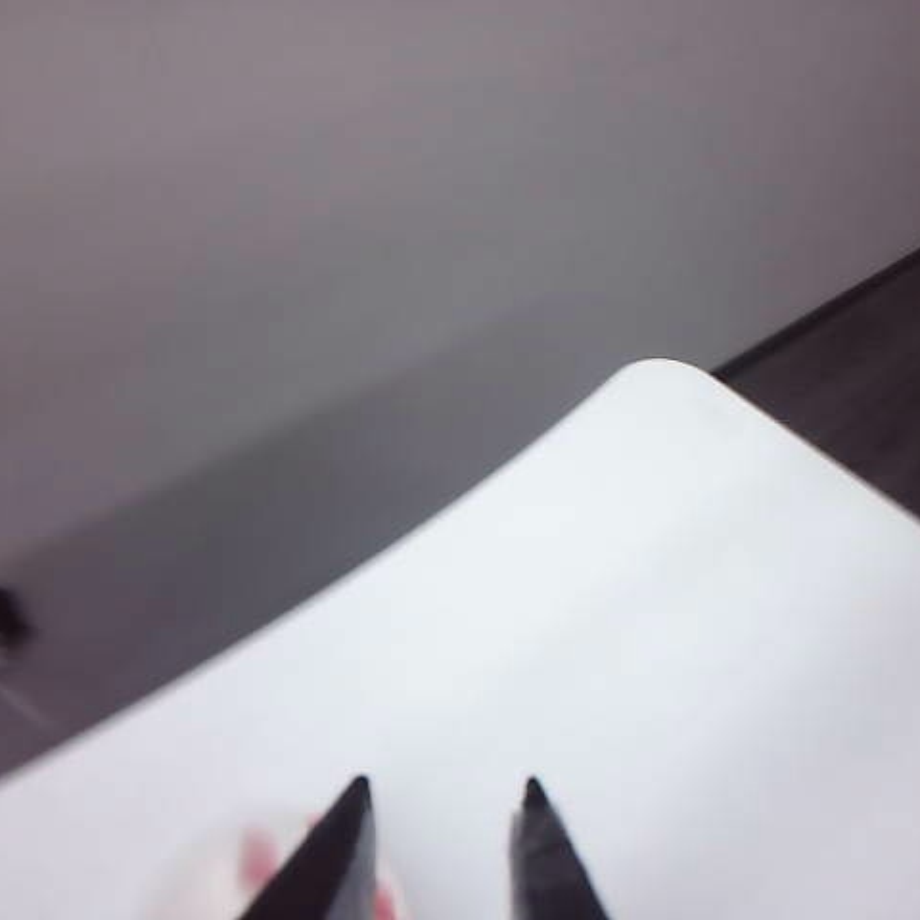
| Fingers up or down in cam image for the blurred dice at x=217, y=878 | down |
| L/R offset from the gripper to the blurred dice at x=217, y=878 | left 0.136 meters |
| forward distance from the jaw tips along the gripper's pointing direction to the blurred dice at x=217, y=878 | 0.193 meters |
